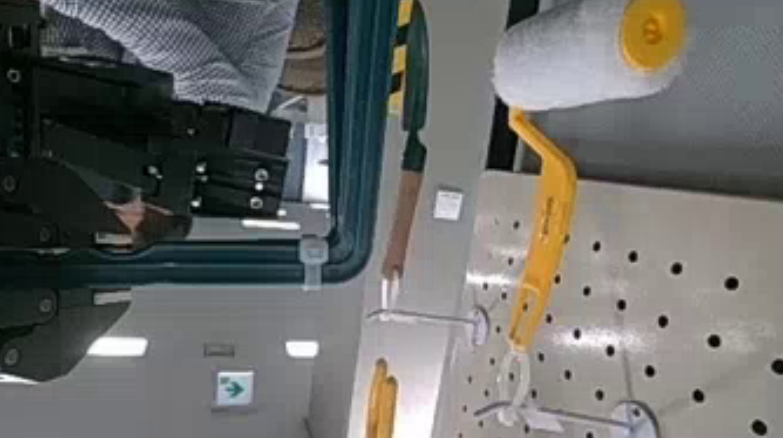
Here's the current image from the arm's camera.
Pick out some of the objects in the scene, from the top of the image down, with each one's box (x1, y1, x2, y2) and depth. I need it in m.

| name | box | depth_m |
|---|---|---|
| yellow handled tool | [509, 110, 577, 351] | 0.232 |
| ceiling light | [87, 337, 148, 358] | 3.500 |
| ceiling light | [286, 340, 319, 358] | 3.606 |
| green exit sign | [216, 370, 256, 408] | 3.314 |

